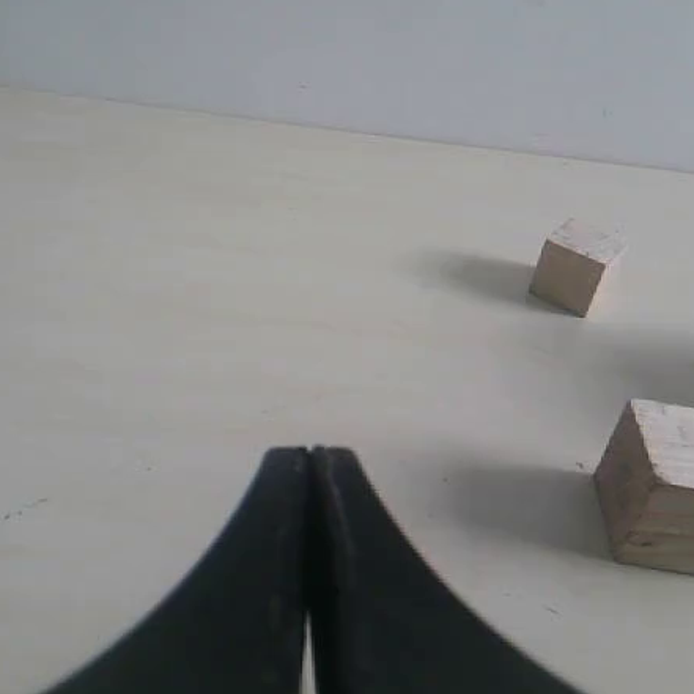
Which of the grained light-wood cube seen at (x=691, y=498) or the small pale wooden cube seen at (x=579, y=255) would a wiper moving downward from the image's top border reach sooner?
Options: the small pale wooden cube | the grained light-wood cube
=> the small pale wooden cube
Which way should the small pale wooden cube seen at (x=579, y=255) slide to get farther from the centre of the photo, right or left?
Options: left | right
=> right
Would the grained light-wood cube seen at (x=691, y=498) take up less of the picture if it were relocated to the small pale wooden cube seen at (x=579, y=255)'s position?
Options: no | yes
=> yes
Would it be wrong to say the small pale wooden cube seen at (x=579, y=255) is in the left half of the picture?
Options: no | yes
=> yes
